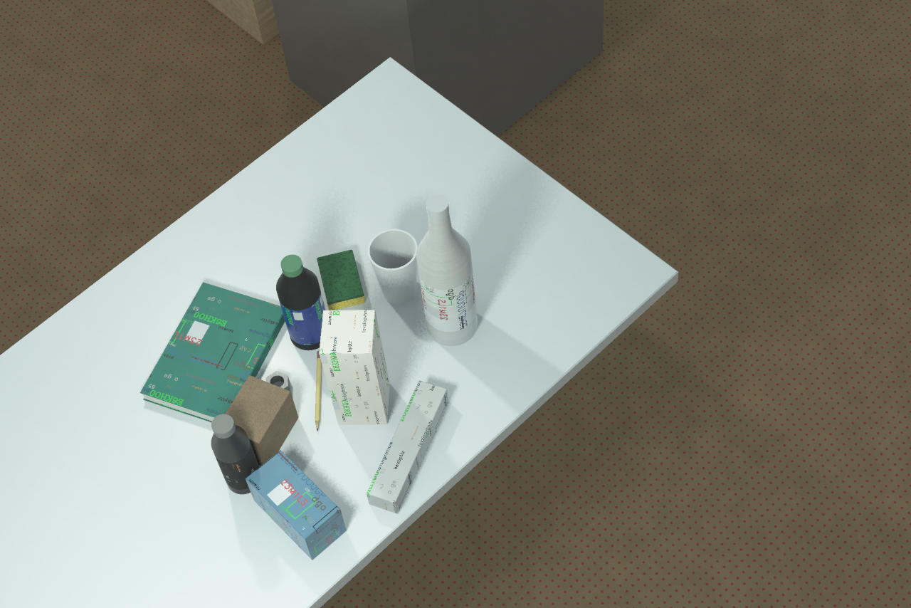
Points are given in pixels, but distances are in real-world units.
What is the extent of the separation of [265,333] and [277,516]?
12.26 inches

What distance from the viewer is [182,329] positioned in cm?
230.8

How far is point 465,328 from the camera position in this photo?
88.90 inches

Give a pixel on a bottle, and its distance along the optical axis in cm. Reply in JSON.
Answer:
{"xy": [446, 278], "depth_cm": 213.6}

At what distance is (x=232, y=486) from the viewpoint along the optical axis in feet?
7.090

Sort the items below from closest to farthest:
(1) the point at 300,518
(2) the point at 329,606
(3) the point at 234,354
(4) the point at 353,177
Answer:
1. (1) the point at 300,518
2. (3) the point at 234,354
3. (4) the point at 353,177
4. (2) the point at 329,606

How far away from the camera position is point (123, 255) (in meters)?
3.436

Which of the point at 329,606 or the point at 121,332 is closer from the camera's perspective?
the point at 121,332

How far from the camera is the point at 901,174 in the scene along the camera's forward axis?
3.419 meters

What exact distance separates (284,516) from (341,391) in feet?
0.627

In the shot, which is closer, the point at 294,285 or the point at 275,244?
the point at 294,285

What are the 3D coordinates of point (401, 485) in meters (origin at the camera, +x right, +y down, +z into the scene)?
(-0.075, 0.250, 2.128)

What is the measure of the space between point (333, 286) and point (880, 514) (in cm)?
127.2

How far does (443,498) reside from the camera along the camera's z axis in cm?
306.1

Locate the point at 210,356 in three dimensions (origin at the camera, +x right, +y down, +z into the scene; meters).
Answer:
(-0.361, 0.077, 2.279)

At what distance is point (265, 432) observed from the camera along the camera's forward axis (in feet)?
7.018

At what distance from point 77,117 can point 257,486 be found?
71.59 inches

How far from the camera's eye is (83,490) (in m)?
2.196
